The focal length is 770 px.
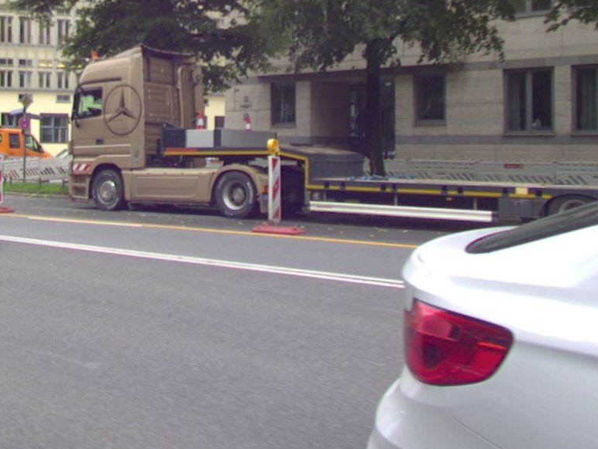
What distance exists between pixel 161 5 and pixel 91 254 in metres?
12.0

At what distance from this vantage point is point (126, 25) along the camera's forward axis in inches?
911

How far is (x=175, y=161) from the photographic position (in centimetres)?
1652

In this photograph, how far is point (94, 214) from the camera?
1894 cm

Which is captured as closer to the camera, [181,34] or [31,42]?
[181,34]

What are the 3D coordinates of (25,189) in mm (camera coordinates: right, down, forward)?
(-9654, -1114, 26159)

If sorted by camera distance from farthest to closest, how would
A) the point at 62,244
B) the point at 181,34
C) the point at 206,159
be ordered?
1. the point at 181,34
2. the point at 206,159
3. the point at 62,244

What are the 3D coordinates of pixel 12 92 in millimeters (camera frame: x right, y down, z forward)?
(-18129, -7941, 46211)

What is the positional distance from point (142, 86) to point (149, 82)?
0.90 m

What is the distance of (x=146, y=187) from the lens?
17070 mm

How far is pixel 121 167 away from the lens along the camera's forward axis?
57.1 feet

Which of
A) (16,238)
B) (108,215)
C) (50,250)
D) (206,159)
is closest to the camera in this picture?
(50,250)

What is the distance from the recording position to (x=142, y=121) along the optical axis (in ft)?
55.8

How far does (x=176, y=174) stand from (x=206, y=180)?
6.88 ft

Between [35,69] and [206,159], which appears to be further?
[35,69]

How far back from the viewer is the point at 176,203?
16.7m

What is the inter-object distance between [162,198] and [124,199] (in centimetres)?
111

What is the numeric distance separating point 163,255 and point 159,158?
8291 mm

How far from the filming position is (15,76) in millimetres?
45955

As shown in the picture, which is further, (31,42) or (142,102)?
(31,42)

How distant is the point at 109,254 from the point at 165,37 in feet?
38.2

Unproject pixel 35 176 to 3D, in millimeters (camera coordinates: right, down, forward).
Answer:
(-10818, -1816, 30456)

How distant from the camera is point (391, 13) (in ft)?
54.5
